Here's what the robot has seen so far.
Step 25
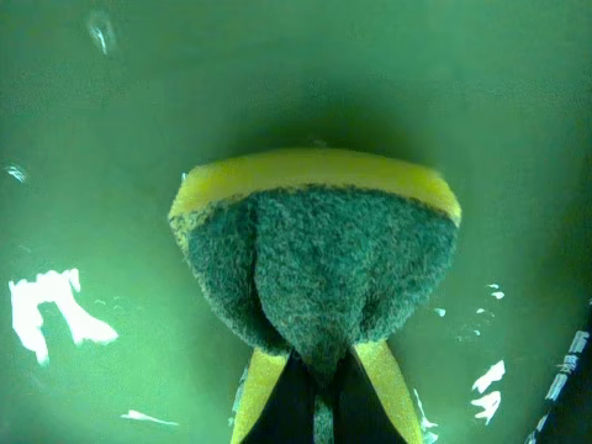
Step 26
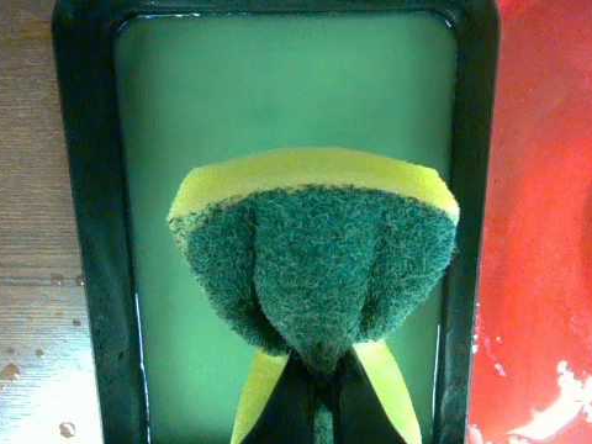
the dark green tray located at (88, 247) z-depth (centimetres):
19.8
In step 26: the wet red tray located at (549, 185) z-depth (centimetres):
20.2
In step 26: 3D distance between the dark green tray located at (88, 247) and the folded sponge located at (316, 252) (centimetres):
16.3
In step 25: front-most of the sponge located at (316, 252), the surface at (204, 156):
sponge located at (316, 252)
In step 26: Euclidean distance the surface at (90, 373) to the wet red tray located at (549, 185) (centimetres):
29.0
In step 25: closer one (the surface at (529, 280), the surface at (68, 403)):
surface at (529, 280)
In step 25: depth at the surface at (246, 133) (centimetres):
9.1
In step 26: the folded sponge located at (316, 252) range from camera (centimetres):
7.1
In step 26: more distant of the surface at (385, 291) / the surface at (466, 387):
surface at (466, 387)
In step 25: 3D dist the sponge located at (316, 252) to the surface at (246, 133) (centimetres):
3.5
